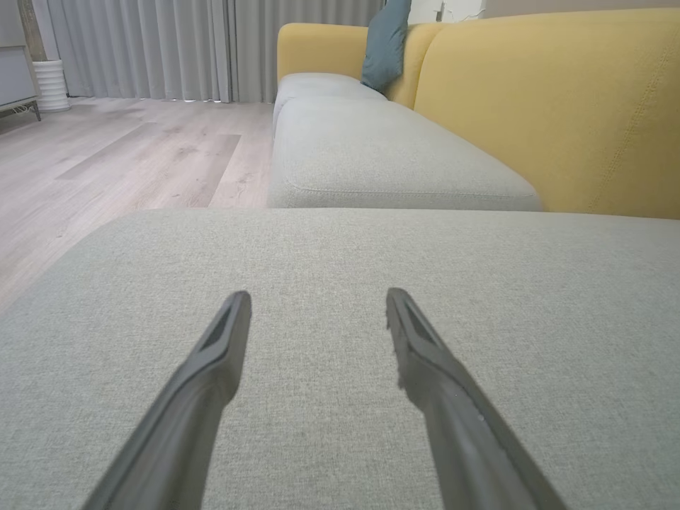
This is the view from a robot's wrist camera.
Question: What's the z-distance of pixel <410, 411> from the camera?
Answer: 21.7 centimeters

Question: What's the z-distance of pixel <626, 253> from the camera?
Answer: 41.1 centimeters

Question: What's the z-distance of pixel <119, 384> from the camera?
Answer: 21.4 centimeters

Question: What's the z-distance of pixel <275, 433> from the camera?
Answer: 19.8 centimeters

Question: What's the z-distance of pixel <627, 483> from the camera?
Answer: 19.5 centimeters

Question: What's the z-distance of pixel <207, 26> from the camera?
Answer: 311.3 centimeters

